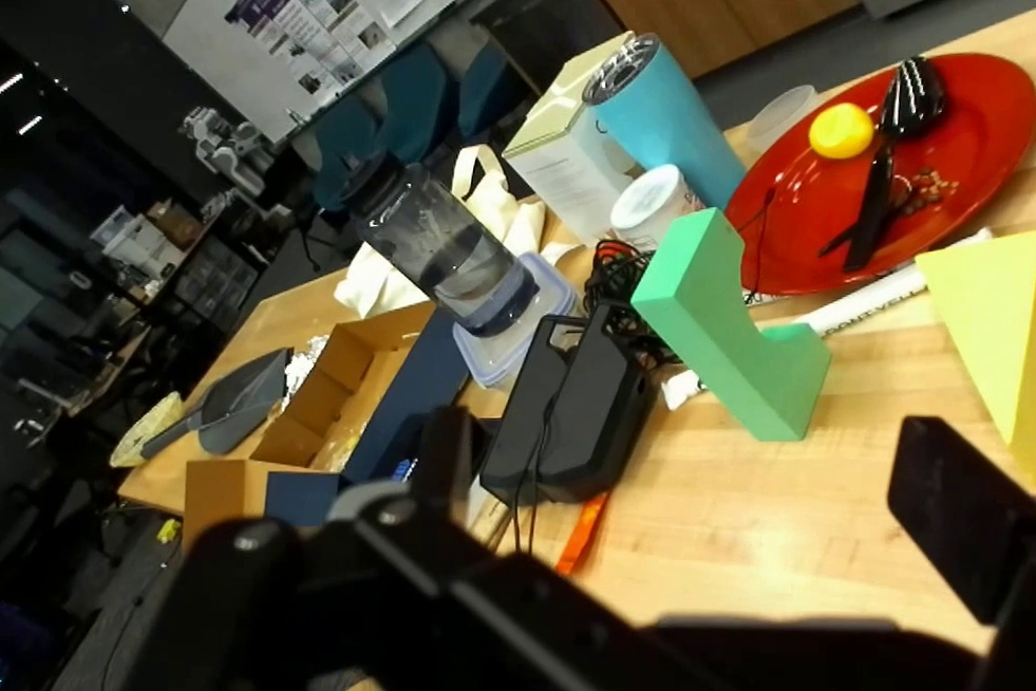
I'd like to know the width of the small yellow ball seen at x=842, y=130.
approximately 55 mm
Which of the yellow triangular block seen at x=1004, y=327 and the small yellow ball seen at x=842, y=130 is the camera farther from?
the small yellow ball
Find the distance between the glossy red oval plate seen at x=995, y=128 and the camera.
approximately 564 mm
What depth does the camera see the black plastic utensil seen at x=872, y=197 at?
approximately 589 mm
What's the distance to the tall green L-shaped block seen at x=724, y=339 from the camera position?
approximately 484 mm
